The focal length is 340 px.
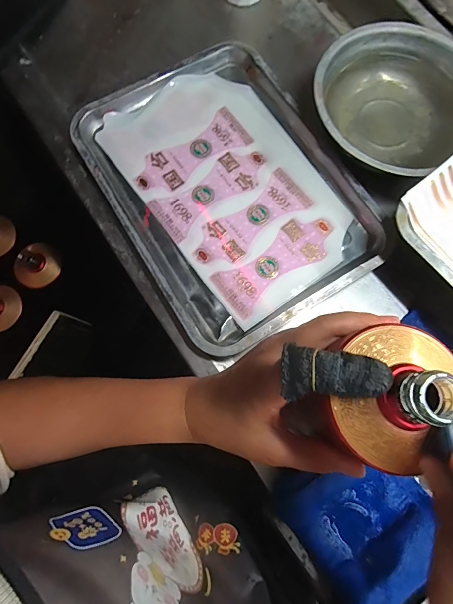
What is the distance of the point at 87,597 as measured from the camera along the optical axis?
0.183m

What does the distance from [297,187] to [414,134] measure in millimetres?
167

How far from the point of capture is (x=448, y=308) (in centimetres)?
40.3

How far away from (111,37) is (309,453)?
0.562 meters

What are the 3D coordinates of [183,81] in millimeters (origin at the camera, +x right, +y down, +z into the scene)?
(-54, -281, 438)

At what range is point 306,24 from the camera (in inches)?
18.88

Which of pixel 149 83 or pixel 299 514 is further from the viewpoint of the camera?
pixel 149 83

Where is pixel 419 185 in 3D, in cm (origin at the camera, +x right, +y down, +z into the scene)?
(19.3, -11.6, 34.3)

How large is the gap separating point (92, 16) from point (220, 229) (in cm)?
36.1

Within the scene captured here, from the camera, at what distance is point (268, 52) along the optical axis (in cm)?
45.6

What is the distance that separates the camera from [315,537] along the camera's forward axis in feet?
1.003

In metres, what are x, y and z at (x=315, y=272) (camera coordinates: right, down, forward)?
(0.100, -0.033, 0.385)

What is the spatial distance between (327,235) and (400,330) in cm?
21.7

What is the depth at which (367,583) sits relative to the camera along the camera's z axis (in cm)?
28.4

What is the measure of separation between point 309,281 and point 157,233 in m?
0.182

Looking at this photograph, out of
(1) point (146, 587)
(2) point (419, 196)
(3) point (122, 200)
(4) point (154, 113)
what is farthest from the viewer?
(4) point (154, 113)

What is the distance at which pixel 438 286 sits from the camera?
40.5 centimetres

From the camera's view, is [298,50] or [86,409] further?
[298,50]

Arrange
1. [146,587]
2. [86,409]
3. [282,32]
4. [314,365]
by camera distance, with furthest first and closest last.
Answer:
[282,32] → [86,409] → [146,587] → [314,365]

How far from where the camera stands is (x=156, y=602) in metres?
0.209

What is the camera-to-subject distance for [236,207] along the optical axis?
0.407 metres

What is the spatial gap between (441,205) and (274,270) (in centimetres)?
18.0

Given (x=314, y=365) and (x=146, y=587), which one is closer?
(x=314, y=365)
